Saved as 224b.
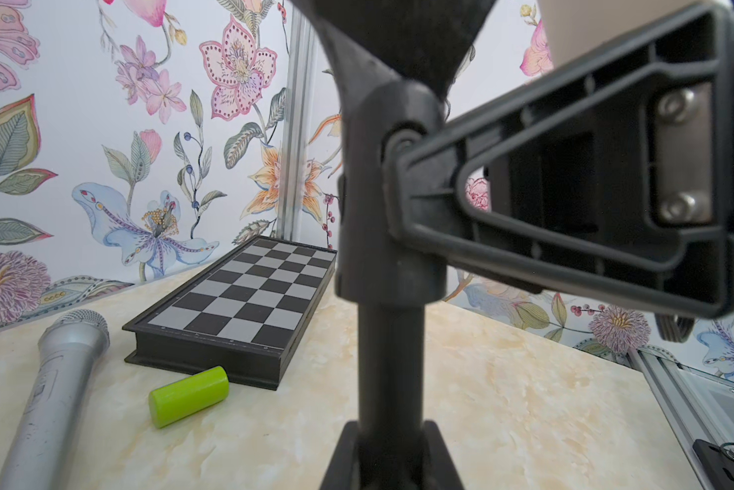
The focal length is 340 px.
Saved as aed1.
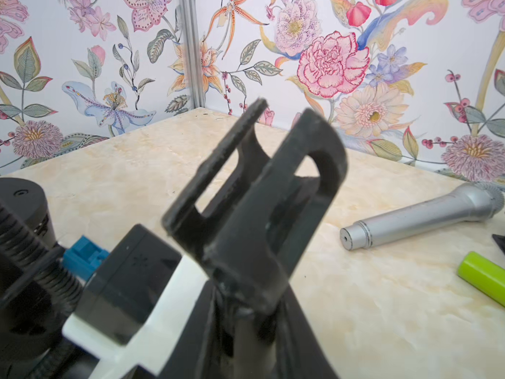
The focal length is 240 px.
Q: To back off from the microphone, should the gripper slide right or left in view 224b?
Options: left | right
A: right
